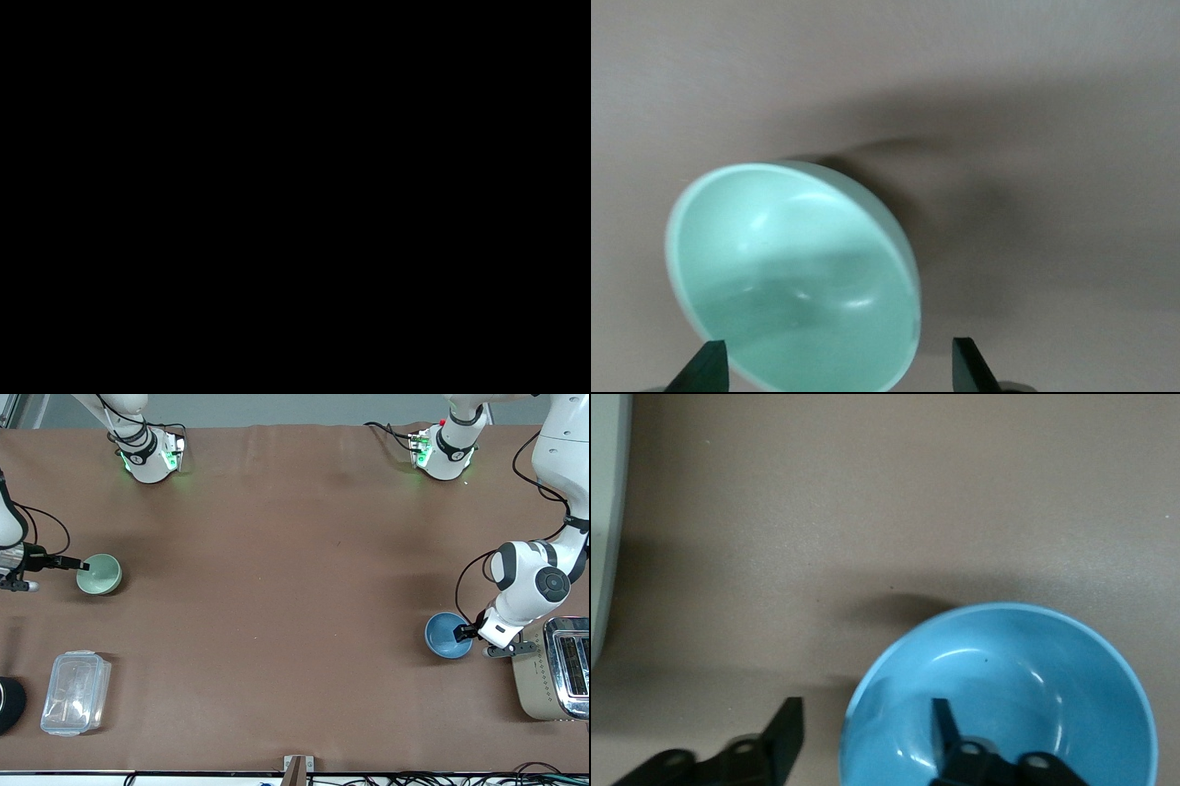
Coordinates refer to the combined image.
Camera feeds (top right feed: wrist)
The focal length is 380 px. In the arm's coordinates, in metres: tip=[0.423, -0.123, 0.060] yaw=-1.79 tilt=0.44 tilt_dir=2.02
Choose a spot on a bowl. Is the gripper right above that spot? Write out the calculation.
Bowl: at (798, 282)
Going straight down, the gripper lands at: (884, 270)
Offset right in the picture ≈ -0.055 m
Offset up in the picture ≈ -0.016 m
Picture right, in the arm's axes = (cos(yaw), sin(yaw)) = (cos(-1.79), sin(-1.79)) = (-0.217, -0.976)
Picture up, in the arm's axes = (-sin(yaw), cos(yaw)) = (0.976, -0.217)
Move = offset right × picture right + offset up × picture up = -0.055 × (-0.217, -0.976) + (-0.016) × (0.976, -0.217) = (-0.004, 0.057) m
Target = tip + move = (0.423, -0.123) + (-0.004, 0.057) = (0.419, -0.066) m
Length of the move = √((-0.004)² + 0.057²) = 0.057 m
Lined up (within 0.02 m)? 0.057 ≥ 0.02, so no
